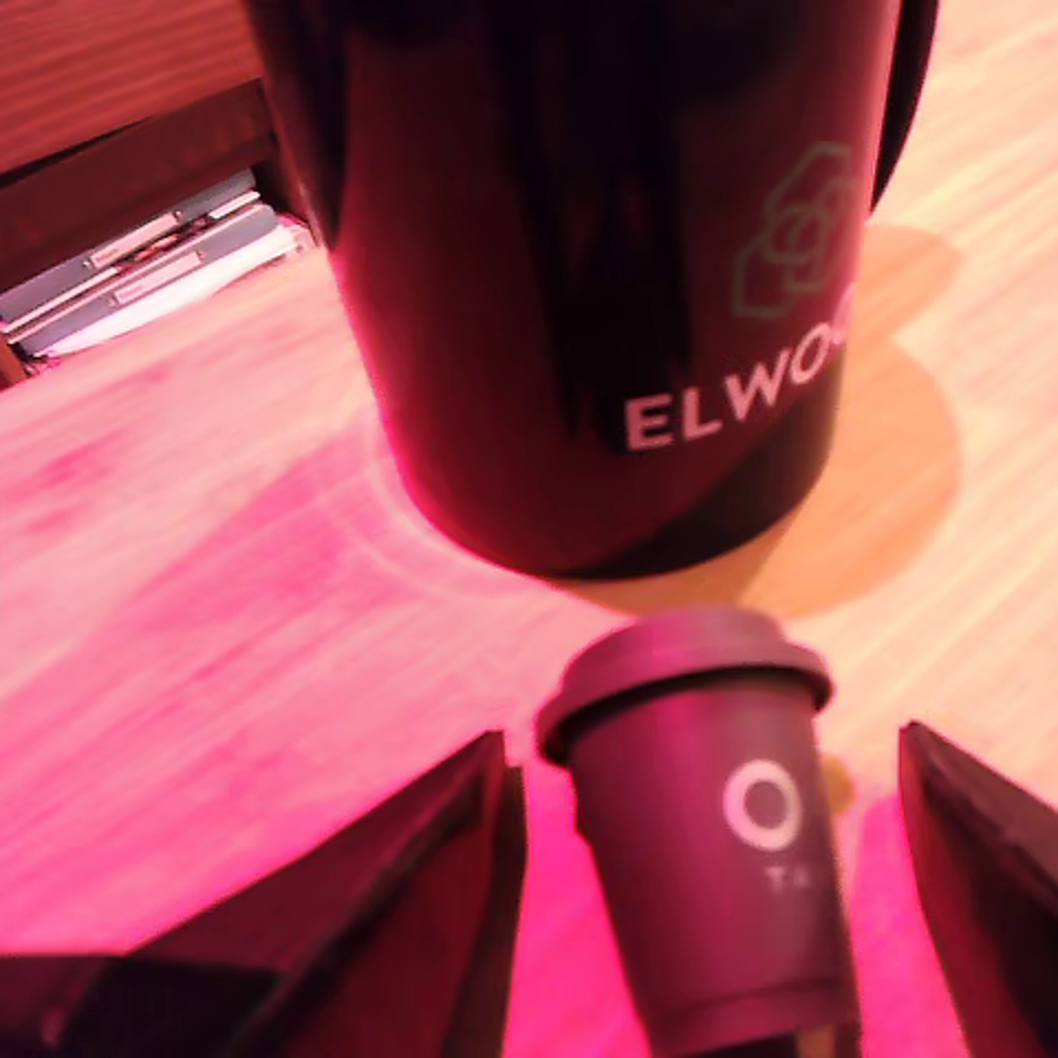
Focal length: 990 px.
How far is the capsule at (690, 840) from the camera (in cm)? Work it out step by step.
Real size ≈ 2.6 cm
Endpoints: (591, 850), (832, 828)
Size in pixels = √((832 - 591)² + (850 - 828)²) = 242 px
Distance = focal length × real size / size in pixels = 990 × 2.6 / 242 = 10.6 cm
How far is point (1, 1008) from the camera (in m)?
0.056
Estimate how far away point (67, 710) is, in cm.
14.6
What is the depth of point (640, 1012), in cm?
10.1
